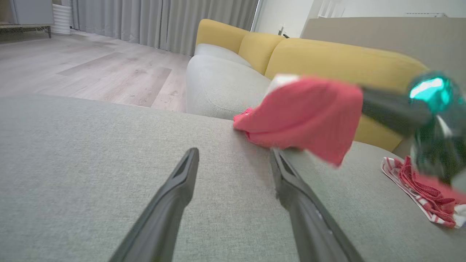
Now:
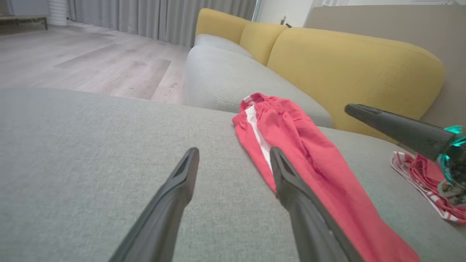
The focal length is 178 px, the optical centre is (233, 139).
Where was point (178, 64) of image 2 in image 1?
[178, 73]
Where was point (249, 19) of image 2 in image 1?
[248, 29]
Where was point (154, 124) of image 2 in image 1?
[155, 130]
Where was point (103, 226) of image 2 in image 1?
[108, 222]
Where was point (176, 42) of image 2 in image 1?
[176, 51]
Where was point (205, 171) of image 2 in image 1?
[202, 174]
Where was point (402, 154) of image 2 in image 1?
[392, 160]
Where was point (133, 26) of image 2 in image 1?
[135, 35]
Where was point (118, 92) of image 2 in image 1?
[119, 100]
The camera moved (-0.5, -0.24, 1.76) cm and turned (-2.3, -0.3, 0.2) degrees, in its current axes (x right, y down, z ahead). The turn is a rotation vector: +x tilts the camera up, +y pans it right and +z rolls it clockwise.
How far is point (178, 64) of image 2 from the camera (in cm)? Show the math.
In image 1: (178, 73)
Lens distortion: small
With the camera's turn undone = (178, 73) rotated by (2.3, 0.3, -0.2) degrees = (178, 65)
Parallax in y = 65 - 64 = 1 px, too small to triangulate
Depth ~ 202.3 cm
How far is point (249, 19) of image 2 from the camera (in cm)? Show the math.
In image 1: (248, 29)
Lens distortion: small
With the camera's turn undone = (248, 29) rotated by (2.3, 0.3, -0.2) degrees = (249, 19)
Parallax in x = 249 - 249 = 0 px, too small to triangulate
Depth ~ 318.7 cm
